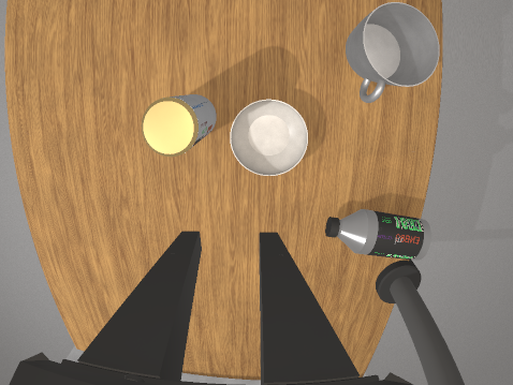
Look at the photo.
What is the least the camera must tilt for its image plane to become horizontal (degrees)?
20°
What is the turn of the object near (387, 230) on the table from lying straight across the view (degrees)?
9°
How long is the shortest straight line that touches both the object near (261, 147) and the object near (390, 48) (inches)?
3.2 in
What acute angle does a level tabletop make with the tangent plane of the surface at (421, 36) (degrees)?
87°
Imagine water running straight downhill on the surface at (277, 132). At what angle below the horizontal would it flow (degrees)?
0°
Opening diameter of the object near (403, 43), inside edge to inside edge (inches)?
3.8 in
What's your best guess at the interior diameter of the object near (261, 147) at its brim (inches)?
4.0 in
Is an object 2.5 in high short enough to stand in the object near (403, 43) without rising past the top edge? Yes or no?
yes
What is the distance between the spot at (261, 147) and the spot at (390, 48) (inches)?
9.6 in
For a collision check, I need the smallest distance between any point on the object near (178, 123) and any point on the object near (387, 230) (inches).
8.4 in
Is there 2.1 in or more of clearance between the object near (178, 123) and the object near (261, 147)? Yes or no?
no
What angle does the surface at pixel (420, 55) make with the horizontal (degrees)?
86°
